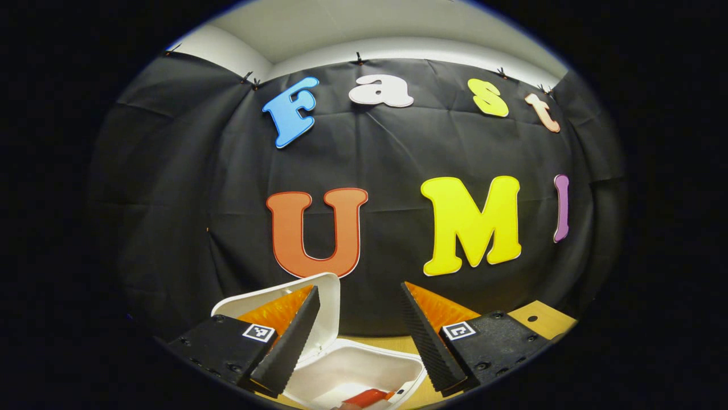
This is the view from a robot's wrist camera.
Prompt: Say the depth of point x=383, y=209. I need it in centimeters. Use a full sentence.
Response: The range from the camera to point x=383, y=209 is 46.3 centimeters.

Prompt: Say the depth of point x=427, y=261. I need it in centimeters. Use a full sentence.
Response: The range from the camera to point x=427, y=261 is 43.7 centimeters.

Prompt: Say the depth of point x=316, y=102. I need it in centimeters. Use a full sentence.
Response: The range from the camera to point x=316, y=102 is 53.3 centimeters.

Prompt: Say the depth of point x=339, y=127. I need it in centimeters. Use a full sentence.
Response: The range from the camera to point x=339, y=127 is 51.1 centimeters.

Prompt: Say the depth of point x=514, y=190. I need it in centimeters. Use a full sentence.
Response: The range from the camera to point x=514, y=190 is 43.9 centimeters.

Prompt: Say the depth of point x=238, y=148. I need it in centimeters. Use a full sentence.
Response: The range from the camera to point x=238, y=148 is 50.5 centimeters.

